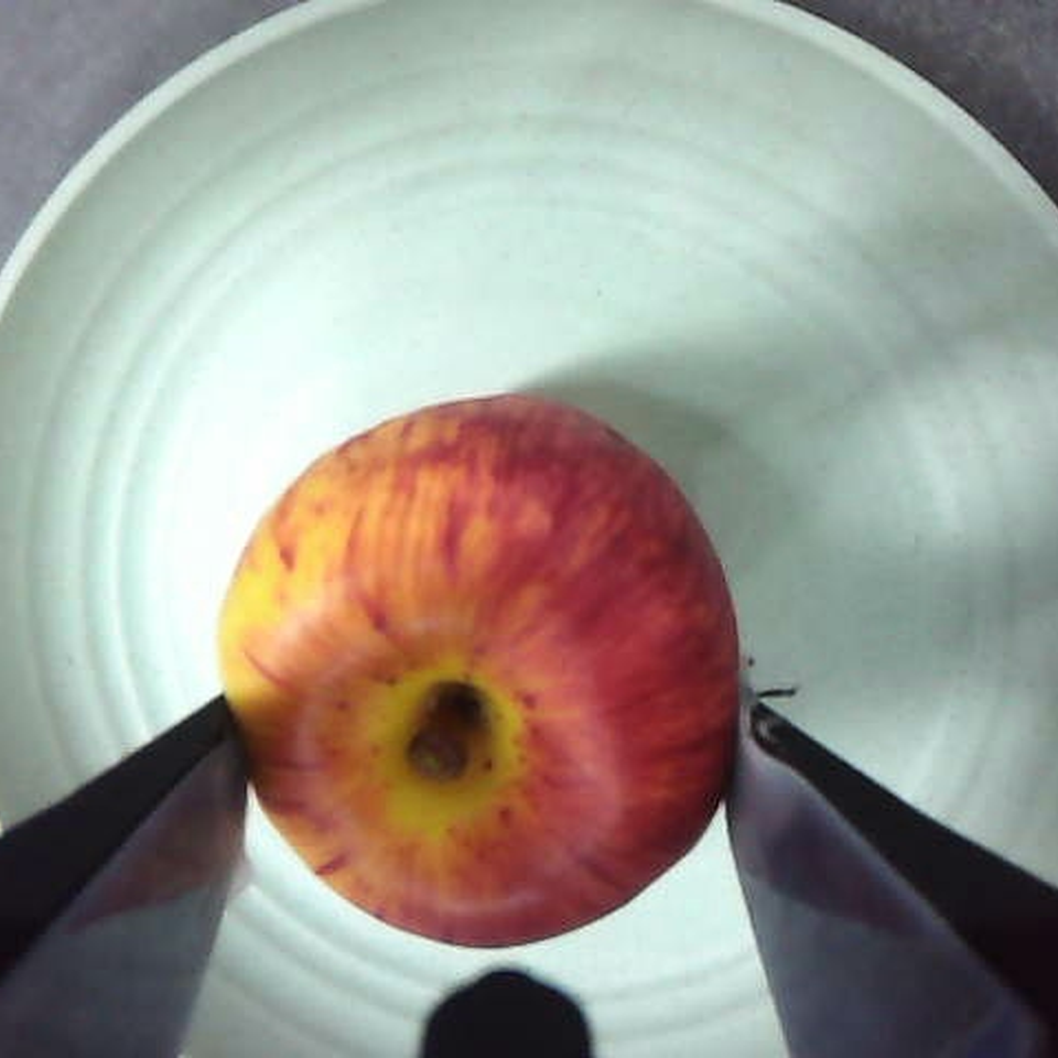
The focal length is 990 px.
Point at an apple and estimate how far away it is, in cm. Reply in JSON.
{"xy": [486, 664], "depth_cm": 10.9}
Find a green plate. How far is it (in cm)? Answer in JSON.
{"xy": [871, 397], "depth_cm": 16.3}
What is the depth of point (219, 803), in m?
0.112
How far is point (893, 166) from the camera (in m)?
0.148
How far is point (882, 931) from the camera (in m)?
0.089
